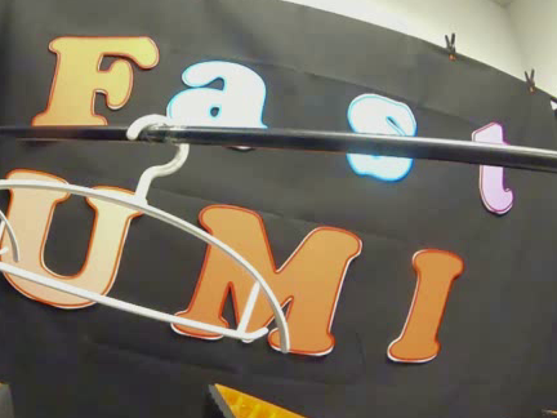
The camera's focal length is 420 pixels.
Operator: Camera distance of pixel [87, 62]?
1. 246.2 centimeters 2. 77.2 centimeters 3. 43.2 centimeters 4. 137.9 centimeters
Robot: 2
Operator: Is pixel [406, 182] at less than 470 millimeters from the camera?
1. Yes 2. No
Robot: 2
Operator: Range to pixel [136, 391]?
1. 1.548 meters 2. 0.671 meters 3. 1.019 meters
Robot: 2
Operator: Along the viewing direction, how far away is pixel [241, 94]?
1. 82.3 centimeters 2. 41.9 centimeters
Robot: 1
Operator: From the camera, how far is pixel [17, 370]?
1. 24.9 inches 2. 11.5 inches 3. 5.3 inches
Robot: 1
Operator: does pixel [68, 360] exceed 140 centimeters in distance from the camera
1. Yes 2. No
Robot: 2
